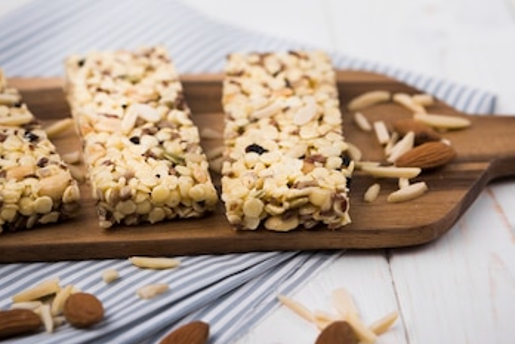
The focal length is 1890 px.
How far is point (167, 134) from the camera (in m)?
0.61
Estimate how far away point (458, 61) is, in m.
0.73
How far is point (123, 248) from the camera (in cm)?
58.2
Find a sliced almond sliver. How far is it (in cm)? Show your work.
Location: (444, 120)
Edge pixels: (415, 117), (469, 125)
Apparent span = √((469 − 415)² + (125 − 117)²) = 55 px
Actual span ≈ 1.9 cm
Depth = focal length × actual span ÷ apparent span = 1890 × 1.9 ÷ 55 = 65.3 cm
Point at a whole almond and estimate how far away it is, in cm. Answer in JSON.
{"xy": [2, 325], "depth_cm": 54.9}
